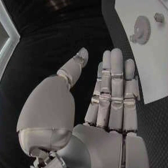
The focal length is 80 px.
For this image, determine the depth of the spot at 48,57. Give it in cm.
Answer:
That's 91.5 cm.
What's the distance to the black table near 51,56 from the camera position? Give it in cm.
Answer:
About 91.1 cm.
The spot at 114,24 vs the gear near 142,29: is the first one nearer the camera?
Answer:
No.
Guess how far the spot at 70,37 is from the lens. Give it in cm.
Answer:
95.8 cm.
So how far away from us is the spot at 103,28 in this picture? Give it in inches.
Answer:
It's 35.4 in away.
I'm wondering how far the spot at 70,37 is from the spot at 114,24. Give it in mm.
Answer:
Estimated: 746 mm.
